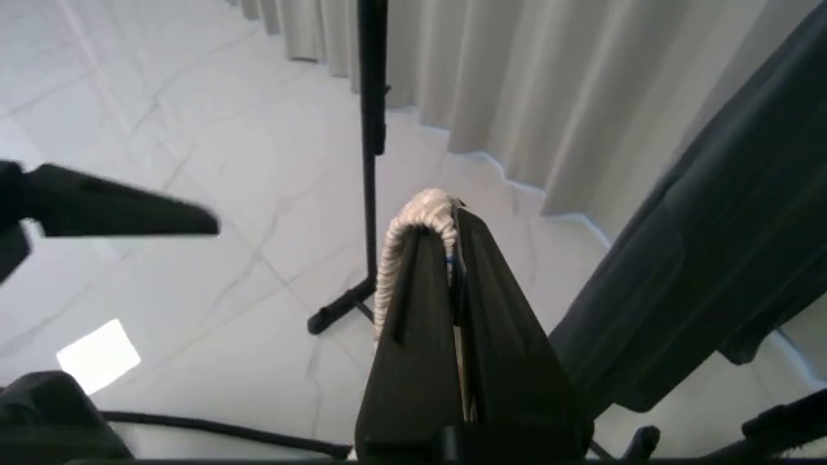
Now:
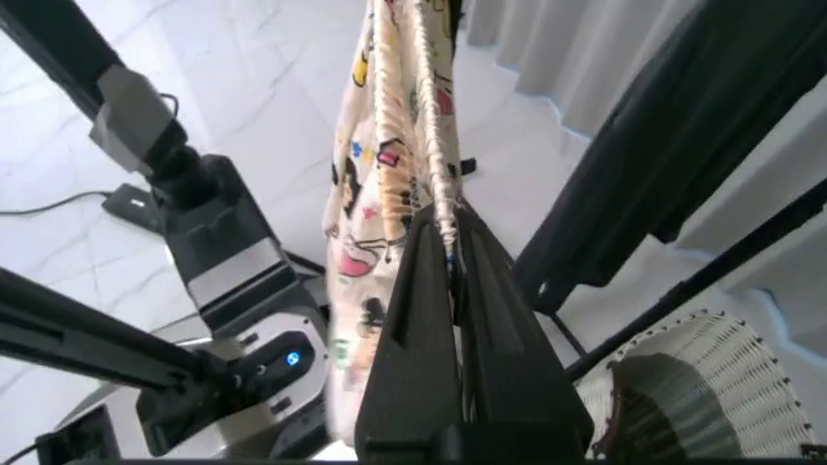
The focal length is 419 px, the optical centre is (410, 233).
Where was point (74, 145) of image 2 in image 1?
out of view
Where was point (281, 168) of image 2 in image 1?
[186, 299]
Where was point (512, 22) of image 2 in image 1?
[430, 80]
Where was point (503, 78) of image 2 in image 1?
[432, 138]
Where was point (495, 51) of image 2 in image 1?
[417, 111]
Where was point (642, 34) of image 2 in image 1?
[580, 75]
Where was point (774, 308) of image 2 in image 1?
[788, 343]
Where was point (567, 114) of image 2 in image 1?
[511, 167]
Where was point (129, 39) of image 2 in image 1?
out of view
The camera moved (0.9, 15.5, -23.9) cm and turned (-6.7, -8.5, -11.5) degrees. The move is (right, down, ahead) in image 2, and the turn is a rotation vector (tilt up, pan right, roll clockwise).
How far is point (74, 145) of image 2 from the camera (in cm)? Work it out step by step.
In image 1: out of view, so can't triangulate
Depth ≈ 132.6 cm
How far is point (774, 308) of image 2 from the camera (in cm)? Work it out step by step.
In image 1: (788, 343)
Lens distortion: small
Without the rotation = (788, 343) rotated by (6.7, 8.5, 11.5) degrees = (870, 393)
Disparity in x = 870 - 774 = 96 px
Pixels from centre = 870 - 410 = 460 px
Depth = (focal length × move right - pixels from centre × move ahead) / disparity = (419 × 0.9 - 460 × (-23.9)) / 96 = (377.1 - (-10994)) / 96 = 11371.1 / 96 = 118.4 cm
